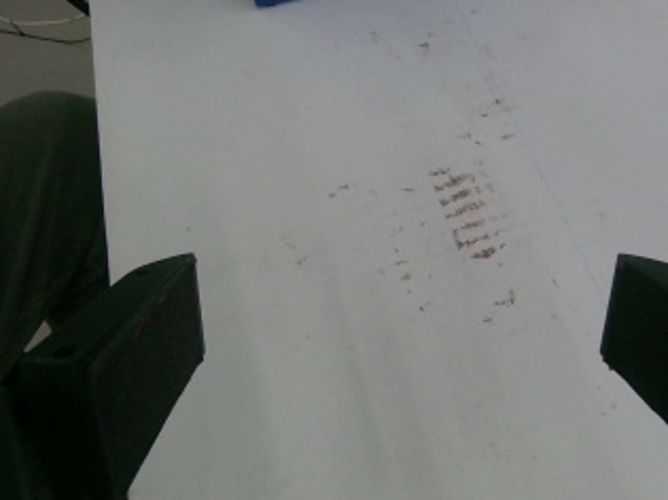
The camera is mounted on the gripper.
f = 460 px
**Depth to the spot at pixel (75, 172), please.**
About 0.454 m.

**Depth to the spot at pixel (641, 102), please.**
About 0.337 m.

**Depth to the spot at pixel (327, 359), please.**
About 0.278 m.

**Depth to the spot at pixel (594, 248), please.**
About 0.295 m.

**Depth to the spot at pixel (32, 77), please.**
About 1.256 m.

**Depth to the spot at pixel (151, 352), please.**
About 0.076 m.

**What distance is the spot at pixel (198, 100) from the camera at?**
About 0.354 m.

